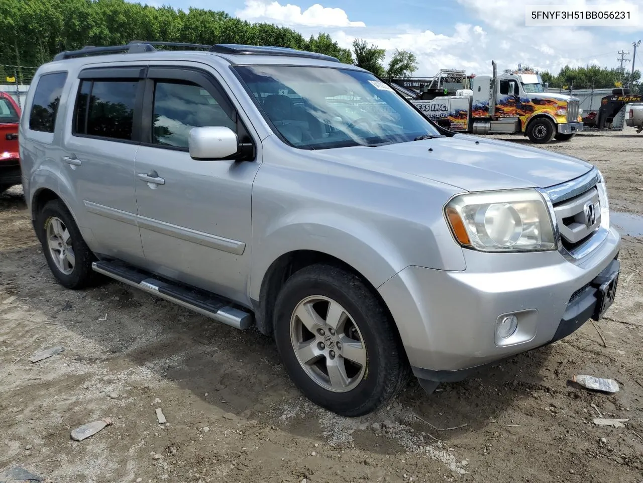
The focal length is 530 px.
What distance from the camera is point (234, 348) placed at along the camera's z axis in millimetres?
3641

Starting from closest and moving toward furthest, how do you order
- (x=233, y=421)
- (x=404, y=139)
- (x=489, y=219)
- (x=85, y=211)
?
(x=489, y=219)
(x=233, y=421)
(x=404, y=139)
(x=85, y=211)

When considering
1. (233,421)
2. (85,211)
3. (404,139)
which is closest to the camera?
(233,421)

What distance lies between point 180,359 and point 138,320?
2.73ft

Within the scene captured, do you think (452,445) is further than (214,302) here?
No

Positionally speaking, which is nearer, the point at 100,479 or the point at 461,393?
the point at 100,479

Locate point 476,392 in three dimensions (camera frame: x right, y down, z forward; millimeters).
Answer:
(882, 859, 3031)

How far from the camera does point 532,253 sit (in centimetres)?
235

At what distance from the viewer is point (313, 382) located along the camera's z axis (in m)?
2.89

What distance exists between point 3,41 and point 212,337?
8117cm

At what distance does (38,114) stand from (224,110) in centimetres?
250

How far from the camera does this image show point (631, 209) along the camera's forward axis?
7512mm

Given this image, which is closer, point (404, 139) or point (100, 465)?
point (100, 465)

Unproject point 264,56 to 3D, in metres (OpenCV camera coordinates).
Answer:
(-0.37, -1.21, 3.49)

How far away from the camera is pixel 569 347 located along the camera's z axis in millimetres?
3523

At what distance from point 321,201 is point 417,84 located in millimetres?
26758

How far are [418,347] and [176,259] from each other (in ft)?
5.86

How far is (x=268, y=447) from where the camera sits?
2619 millimetres

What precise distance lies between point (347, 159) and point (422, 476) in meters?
1.55

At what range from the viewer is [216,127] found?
288 cm

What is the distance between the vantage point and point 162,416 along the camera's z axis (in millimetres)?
2875

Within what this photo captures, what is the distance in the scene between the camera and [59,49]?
73688 millimetres

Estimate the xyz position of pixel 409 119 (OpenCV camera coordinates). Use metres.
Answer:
(0.63, -0.87, 3.81)
